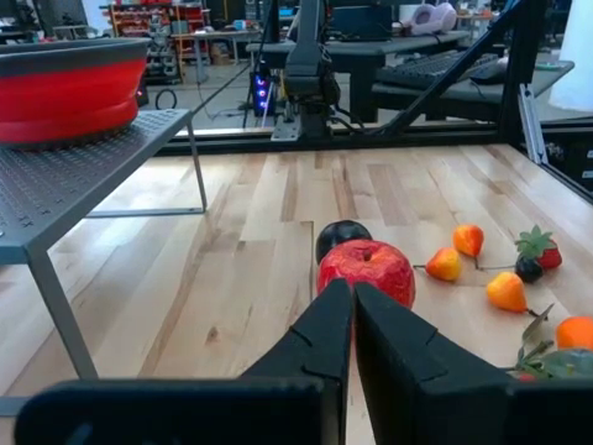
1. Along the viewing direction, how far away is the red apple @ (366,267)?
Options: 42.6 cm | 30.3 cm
30.3 cm
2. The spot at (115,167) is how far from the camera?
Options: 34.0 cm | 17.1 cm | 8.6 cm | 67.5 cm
34.0 cm
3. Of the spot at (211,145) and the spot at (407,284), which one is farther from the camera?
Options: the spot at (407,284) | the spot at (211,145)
the spot at (211,145)
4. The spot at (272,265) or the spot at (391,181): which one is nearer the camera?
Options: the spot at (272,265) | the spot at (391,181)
the spot at (272,265)
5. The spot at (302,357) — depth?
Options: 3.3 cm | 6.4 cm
6.4 cm
